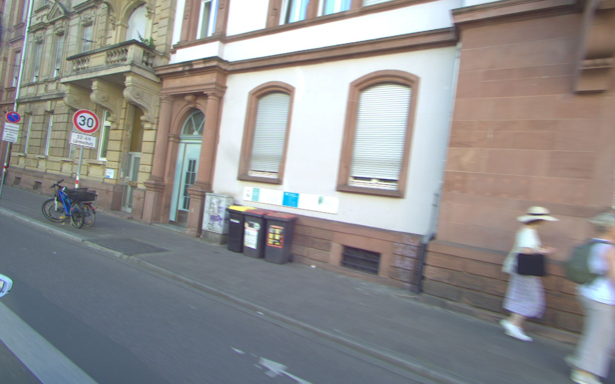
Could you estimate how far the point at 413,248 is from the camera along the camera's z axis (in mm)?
5961

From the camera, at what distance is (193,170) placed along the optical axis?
11.4 meters

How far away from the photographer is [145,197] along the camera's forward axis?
10.3m

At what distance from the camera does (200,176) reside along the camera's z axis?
29.0ft

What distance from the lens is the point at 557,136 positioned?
15.2 ft

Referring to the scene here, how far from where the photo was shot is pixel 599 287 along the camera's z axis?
3.16m

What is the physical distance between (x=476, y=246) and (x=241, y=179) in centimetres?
567

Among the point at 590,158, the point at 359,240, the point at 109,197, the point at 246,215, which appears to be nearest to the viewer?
the point at 590,158

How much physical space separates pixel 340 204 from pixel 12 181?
19.5 meters

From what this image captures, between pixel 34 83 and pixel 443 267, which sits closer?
pixel 443 267

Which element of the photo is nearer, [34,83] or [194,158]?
[194,158]

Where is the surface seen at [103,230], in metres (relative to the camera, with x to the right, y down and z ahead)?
(-5.30, 0.75, 8.15)

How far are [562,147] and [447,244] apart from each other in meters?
2.11

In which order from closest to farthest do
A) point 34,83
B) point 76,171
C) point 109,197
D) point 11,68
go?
1. point 109,197
2. point 76,171
3. point 34,83
4. point 11,68

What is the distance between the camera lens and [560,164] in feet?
15.0

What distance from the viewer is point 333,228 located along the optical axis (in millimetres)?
6879

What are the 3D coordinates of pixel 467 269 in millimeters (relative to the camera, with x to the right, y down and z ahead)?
(2538, 1065, 5043)

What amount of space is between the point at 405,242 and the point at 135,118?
35.0 ft

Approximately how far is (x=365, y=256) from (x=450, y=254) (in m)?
1.86

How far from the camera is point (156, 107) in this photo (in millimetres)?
10455

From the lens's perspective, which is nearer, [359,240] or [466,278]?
[466,278]

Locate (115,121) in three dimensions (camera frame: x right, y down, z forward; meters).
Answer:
(-7.03, -2.79, 11.51)

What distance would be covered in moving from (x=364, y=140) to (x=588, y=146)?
3.73 meters
